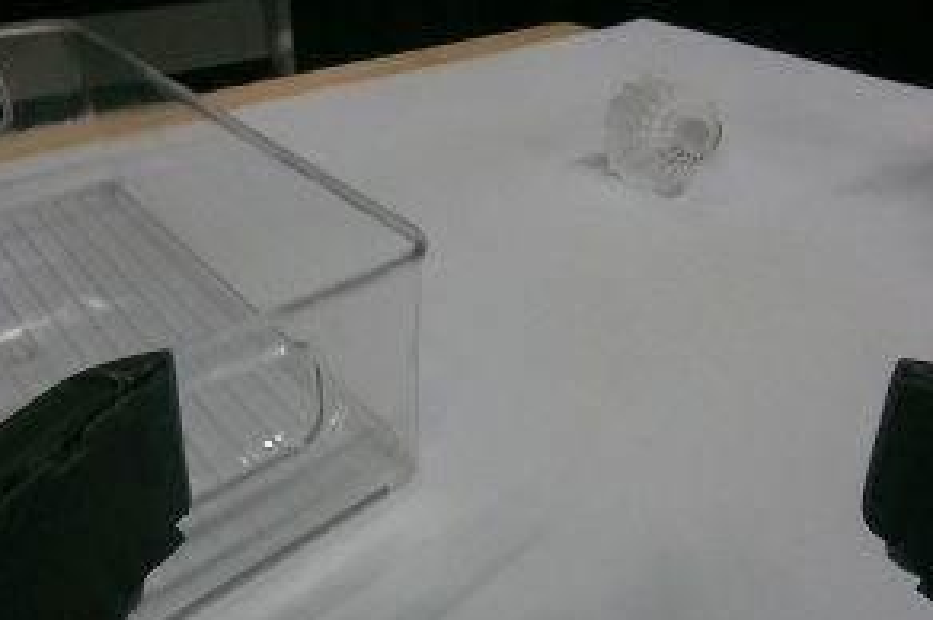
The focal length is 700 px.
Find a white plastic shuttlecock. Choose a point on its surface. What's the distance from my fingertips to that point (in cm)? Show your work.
Where the fingertips would meet: at (519, 401), depth ≈ 11.4 cm
White plastic shuttlecock: at (666, 129), depth ≈ 38.4 cm
Ahead = object depth - fingertip depth = 38.4 - 11.4 = 27.0 cm
Right of the fingertips ≈ 10.4 cm
Down from the fingertips ≈ -13.3 cm
Total distance = sqrt(ahead^2 + right^2 + down^2) = sqrt(27.0^2 + 10.4^2 + (-13.3)^2) = 31.8 cm
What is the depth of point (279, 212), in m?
0.215
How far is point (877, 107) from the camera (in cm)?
50.7
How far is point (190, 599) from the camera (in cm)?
17.3
